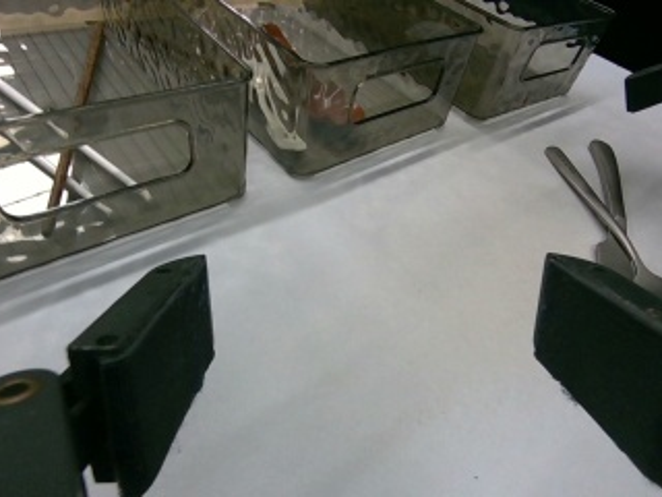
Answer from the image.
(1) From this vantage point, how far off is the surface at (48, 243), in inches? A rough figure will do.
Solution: 8 inches
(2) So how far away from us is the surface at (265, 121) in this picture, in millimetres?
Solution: 284 millimetres
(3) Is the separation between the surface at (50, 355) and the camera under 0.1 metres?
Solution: nope
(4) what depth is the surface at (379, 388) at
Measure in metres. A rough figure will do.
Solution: 0.20 metres
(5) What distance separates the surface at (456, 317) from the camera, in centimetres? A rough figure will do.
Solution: 23 centimetres
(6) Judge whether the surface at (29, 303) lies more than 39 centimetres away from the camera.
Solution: nope
